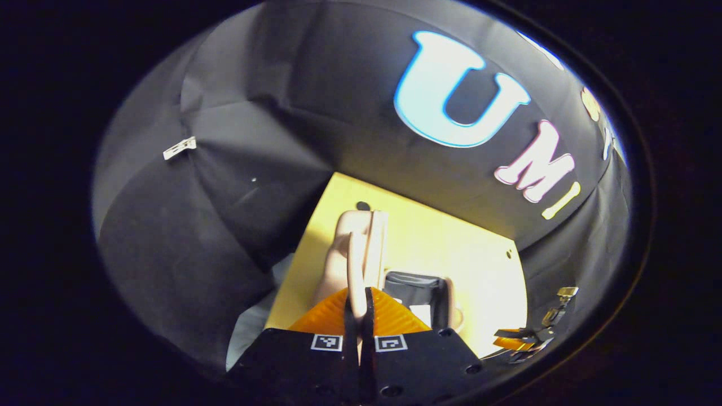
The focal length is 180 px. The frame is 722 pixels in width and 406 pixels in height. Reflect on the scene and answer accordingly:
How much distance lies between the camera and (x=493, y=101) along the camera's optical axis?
280 millimetres

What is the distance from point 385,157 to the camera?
20.41 inches

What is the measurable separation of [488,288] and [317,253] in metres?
0.65

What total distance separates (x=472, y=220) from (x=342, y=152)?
2.035 ft

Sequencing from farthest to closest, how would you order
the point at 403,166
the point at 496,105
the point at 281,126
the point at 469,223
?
the point at 469,223
the point at 403,166
the point at 281,126
the point at 496,105

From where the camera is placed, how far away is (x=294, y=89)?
335 millimetres

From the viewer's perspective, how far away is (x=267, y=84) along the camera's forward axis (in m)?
0.29

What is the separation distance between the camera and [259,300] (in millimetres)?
793

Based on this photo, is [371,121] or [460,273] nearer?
[371,121]

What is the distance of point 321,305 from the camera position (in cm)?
10.1

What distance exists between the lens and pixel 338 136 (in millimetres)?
478

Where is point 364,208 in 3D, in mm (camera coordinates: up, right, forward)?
(-8, -1, 587)

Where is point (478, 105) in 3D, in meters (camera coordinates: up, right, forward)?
(0.279, 0.273, 0.308)

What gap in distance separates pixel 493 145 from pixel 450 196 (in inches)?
10.46

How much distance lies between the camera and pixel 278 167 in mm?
506

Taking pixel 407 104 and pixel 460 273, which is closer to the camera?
pixel 407 104

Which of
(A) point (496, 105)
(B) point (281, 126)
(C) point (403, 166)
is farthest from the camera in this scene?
(C) point (403, 166)

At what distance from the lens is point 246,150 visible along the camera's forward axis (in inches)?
15.14

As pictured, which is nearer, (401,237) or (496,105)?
(496,105)

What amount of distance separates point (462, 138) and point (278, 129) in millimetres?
495

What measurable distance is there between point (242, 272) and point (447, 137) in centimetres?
87.5

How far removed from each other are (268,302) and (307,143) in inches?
38.91

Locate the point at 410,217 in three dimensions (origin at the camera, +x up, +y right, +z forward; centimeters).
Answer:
(-4.3, 16.2, 63.8)
